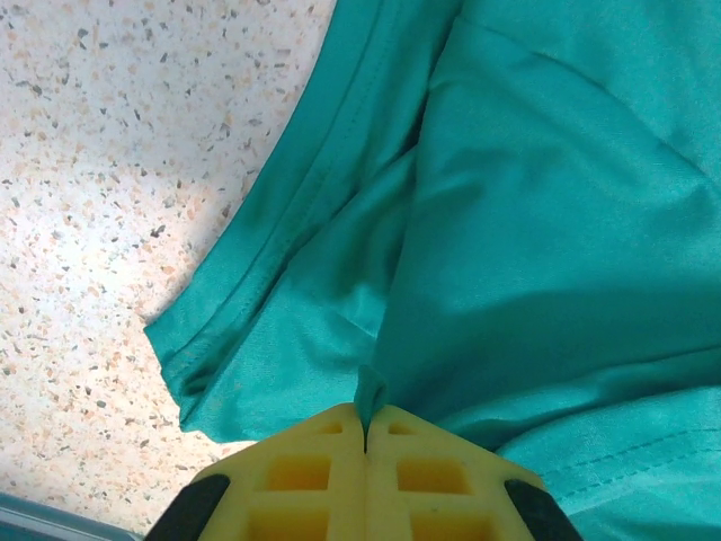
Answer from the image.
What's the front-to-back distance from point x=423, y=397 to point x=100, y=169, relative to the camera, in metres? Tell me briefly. Relative to point x=423, y=397, point x=100, y=169 is further back by 0.028 meters.
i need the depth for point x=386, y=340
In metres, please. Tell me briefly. From where the picture was taken, point x=386, y=340 is about 0.125 meters away.
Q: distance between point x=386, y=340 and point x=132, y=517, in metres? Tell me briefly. Taking depth into account, point x=386, y=340 and point x=132, y=517 are 0.153 meters apart.
